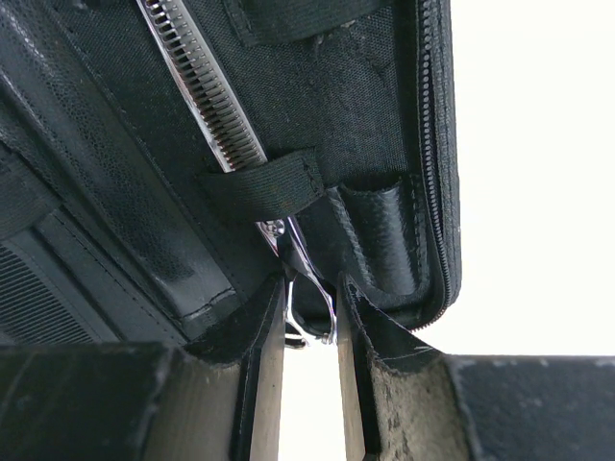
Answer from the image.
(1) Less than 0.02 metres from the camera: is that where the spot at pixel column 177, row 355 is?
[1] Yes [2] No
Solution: [2] No
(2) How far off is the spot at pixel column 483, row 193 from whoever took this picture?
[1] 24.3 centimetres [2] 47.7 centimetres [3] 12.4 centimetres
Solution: [1] 24.3 centimetres
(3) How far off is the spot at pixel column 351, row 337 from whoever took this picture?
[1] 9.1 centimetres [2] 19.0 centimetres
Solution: [1] 9.1 centimetres
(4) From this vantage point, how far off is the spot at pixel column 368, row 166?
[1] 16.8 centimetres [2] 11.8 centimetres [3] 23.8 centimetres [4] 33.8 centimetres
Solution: [2] 11.8 centimetres
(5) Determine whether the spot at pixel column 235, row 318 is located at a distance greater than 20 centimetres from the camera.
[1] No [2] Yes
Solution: [1] No
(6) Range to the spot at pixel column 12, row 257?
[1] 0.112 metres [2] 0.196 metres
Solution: [1] 0.112 metres
